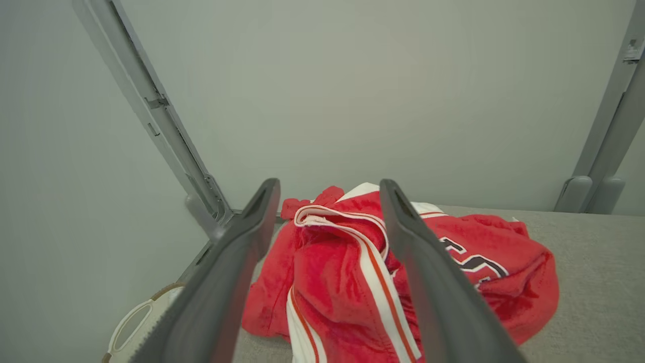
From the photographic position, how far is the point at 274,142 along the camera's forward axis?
2.158 feet

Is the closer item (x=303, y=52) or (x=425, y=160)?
(x=303, y=52)

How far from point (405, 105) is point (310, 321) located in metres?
0.453

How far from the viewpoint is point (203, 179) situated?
77.0 cm

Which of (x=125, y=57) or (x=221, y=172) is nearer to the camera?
(x=125, y=57)

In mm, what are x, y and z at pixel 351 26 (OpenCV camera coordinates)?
(54, -273, 451)

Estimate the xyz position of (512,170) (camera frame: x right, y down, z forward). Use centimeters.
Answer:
(41.1, -0.7, 52.1)

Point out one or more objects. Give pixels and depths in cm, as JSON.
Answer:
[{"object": "crumpled red-and-white cloth garment", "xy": [333, 282], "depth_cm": 17.0}]

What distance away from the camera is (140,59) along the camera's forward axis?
1.906 ft

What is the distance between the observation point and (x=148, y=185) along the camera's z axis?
1.957 feet

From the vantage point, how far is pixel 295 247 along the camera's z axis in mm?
251

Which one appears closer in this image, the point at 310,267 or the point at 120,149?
the point at 310,267

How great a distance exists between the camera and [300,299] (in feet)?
0.616

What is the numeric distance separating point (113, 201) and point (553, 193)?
0.965 metres

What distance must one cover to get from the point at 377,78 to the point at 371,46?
61mm

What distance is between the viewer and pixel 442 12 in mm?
401

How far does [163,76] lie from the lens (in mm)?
633

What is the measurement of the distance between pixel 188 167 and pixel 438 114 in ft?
2.226
